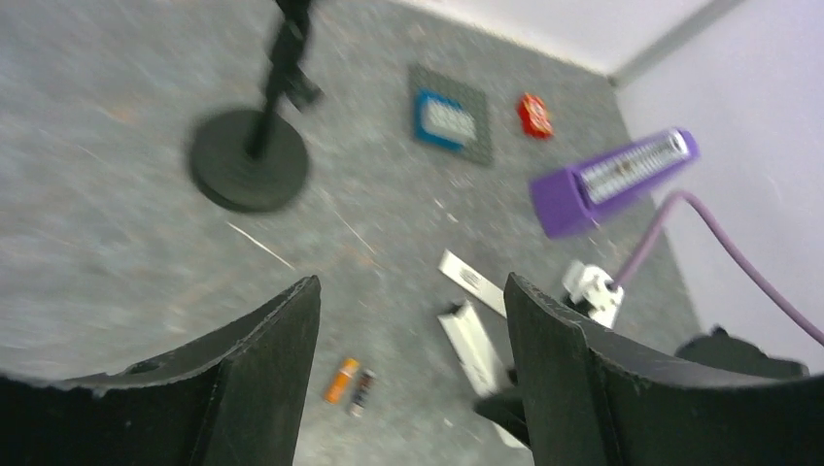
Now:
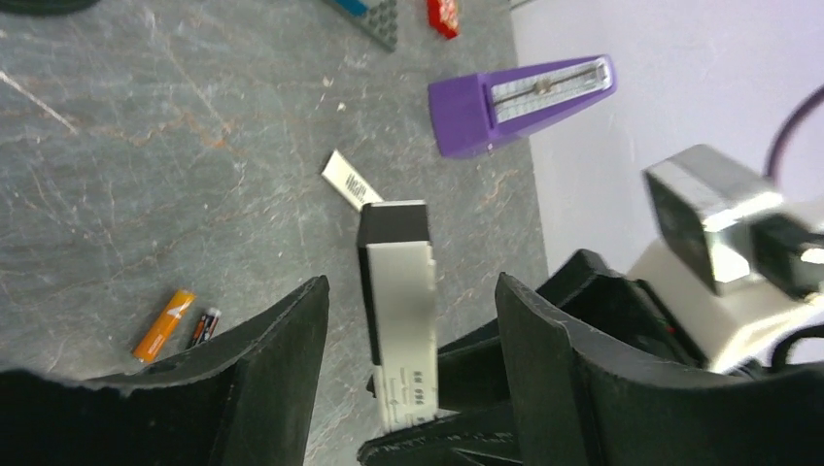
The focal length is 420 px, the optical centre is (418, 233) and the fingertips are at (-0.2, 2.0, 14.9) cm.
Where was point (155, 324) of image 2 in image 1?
[335, 380]
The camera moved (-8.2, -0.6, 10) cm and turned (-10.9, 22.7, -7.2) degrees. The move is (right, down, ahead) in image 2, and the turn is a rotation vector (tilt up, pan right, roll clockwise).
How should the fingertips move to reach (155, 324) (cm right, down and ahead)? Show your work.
Match in image 1: (335, 380)
Lens distortion: small
With the camera's turn undone = (335, 380) rotated by (10.9, -22.7, 7.2) degrees = (129, 288)
Parallax in y = 288 − 324 = -36 px
Pixels from centre = 288 − 233 = 55 px
Depth = (focal length × move down − pixels from centre × move ahead) ÷ parallax = (420 × (-0.6) − 55 × 10) ÷ (-36) = (-252 − 550) ÷ (-36) = -802 ÷ (-36) = 22.3 cm
Right of the camera ≈ -14.1 cm
Down from the camera ≈ 4.9 cm
From the fingertips = (right, down, depth) − fingertips = (-14.1, 4.9, 22.3) − (-0.2, 2.0, 14.9) = (-13.9, 2.9, 7.4) cm
If I closed now, would that point be between the fingertips? no
